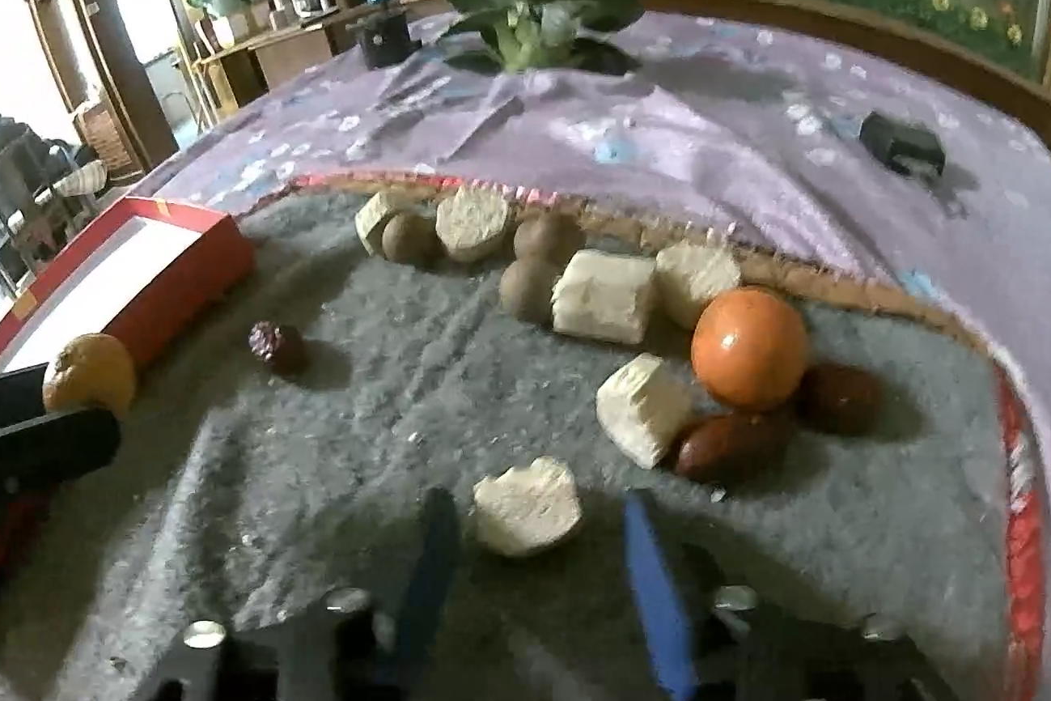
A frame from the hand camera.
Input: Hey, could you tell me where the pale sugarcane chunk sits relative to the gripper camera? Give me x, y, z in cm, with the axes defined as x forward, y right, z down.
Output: (11.4, -0.1, 3.2)
